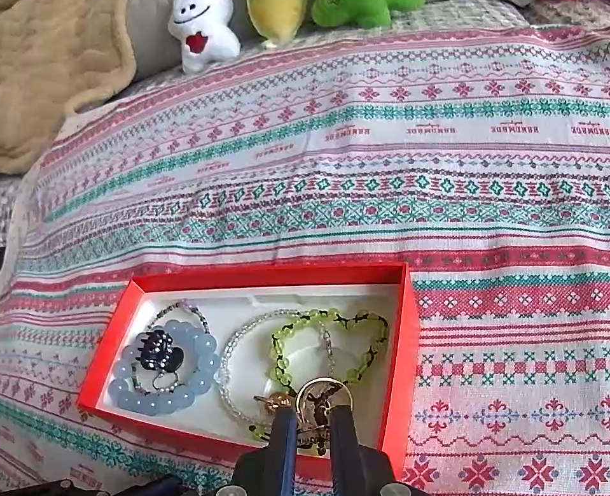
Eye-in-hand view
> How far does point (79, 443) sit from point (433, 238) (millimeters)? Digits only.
279
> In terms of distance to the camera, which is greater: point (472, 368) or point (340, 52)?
point (340, 52)
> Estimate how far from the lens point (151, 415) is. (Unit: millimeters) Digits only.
185
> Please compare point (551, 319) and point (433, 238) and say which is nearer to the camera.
point (551, 319)
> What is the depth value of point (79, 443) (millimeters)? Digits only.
218
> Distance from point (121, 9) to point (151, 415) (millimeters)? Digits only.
802
